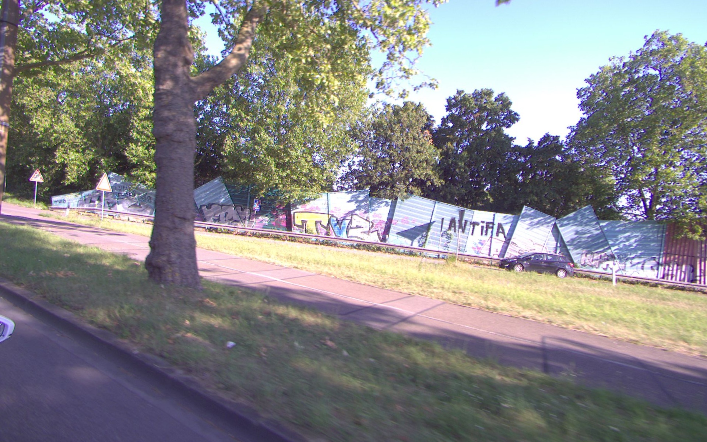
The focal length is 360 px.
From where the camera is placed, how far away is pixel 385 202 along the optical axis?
29.3 meters

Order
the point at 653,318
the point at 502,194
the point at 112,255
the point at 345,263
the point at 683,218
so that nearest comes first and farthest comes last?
the point at 112,255, the point at 653,318, the point at 345,263, the point at 683,218, the point at 502,194

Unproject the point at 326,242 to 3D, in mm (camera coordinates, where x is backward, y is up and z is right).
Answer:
(-29380, -894, -2300)

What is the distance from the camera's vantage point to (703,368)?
19.1 feet

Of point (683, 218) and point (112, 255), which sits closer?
point (112, 255)

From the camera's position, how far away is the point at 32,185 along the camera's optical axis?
37.0 metres

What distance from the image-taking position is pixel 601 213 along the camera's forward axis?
3392 cm

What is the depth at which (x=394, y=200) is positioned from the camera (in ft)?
106

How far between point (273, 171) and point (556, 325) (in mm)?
21916

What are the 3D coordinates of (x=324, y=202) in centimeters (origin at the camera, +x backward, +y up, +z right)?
(-2953, 226, -247)

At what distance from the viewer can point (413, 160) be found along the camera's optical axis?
94.7 ft

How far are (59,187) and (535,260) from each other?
4350 centimetres

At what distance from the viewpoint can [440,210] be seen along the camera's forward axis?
94.6 feet

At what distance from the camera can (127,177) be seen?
2993cm

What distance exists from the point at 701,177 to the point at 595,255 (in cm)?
900

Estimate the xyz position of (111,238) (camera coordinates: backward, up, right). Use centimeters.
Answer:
(-1404, -28, -943)

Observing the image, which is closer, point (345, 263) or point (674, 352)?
point (674, 352)

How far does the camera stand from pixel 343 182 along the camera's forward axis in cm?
3130

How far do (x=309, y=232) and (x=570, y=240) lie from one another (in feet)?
66.9

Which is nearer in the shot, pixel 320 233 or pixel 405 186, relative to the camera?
pixel 320 233

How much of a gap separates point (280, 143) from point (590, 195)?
91.8 feet

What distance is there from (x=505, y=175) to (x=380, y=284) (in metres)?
27.5

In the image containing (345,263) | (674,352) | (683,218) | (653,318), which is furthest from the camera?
(683,218)
